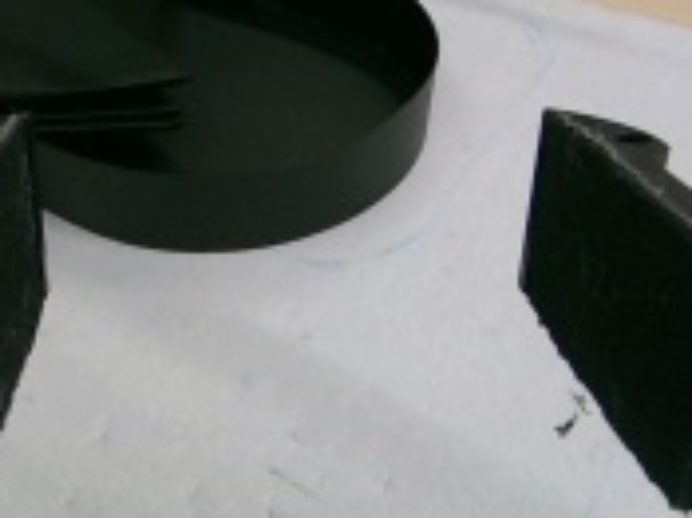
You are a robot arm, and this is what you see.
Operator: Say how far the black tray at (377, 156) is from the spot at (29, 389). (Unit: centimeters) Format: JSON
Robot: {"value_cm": 12.2}
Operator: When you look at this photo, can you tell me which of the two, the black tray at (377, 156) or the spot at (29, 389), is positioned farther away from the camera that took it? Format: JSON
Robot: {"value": "black tray at (377, 156)"}
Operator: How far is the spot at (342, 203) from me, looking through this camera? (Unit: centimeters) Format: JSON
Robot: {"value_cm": 26.4}
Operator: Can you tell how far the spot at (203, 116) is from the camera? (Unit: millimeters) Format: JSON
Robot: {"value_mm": 310}
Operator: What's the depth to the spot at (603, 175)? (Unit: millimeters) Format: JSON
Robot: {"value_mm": 98}
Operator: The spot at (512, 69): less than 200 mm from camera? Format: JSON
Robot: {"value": false}
